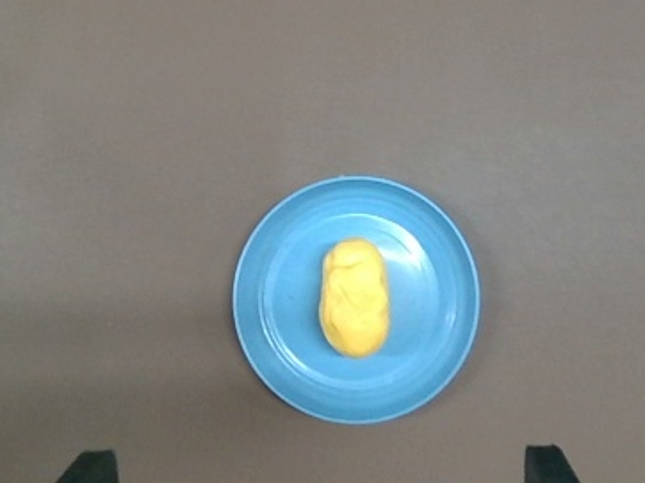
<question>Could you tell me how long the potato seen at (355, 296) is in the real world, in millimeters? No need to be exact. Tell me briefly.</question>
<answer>Best guess, 90mm.</answer>
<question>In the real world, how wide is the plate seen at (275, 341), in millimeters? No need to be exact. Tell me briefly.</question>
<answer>Somewhere near 199mm.</answer>
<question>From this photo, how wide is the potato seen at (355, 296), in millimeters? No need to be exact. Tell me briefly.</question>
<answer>Something like 51mm.</answer>
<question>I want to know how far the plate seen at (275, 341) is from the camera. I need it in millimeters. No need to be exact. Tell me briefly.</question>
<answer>The plate seen at (275, 341) sits about 561mm away.</answer>
